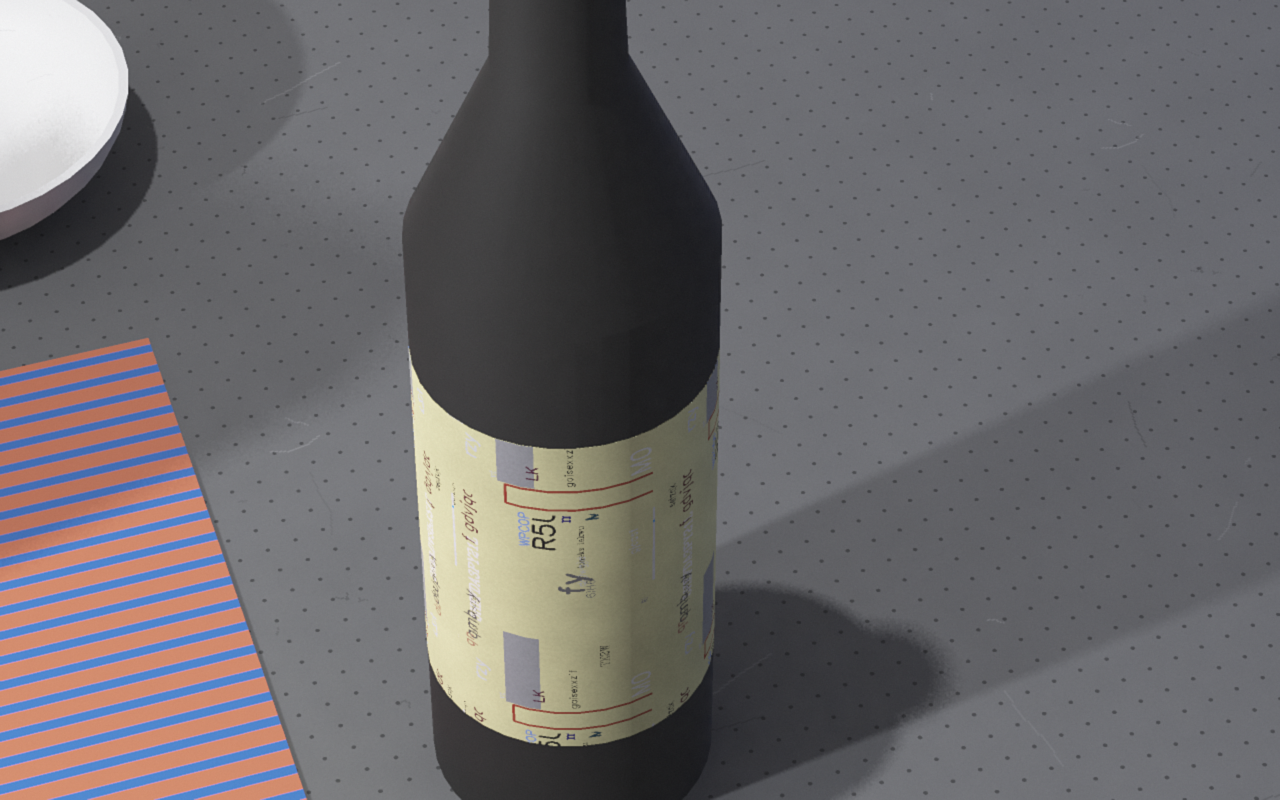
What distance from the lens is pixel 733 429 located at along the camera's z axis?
1.078m

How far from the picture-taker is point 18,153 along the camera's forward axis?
3.802 ft

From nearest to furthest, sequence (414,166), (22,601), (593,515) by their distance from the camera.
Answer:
1. (593,515)
2. (22,601)
3. (414,166)

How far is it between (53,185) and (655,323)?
1.051 ft

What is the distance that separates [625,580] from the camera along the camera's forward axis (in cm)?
90.0

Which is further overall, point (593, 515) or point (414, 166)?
point (414, 166)

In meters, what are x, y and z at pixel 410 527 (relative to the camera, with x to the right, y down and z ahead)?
(-0.066, 0.037, 1.050)

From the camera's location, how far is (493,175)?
82.8cm

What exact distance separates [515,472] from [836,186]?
309mm

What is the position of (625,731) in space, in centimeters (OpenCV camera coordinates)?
(-0.4, 8.6, 94.1)

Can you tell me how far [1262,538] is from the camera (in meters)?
1.047

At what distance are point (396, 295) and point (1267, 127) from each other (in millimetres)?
288

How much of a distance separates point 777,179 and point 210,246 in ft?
0.590

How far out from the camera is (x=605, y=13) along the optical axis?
805 millimetres

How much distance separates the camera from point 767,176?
1157mm

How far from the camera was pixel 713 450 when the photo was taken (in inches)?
35.54

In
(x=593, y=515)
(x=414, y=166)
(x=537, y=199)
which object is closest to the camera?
(x=537, y=199)

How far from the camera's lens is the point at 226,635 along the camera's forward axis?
102.0 cm

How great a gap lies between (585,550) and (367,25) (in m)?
0.368

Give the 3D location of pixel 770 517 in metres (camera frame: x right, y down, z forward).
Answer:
(0.038, 0.034, 1.053)

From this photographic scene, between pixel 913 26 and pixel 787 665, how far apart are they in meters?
0.283

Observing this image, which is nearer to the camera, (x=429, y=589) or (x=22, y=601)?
(x=429, y=589)
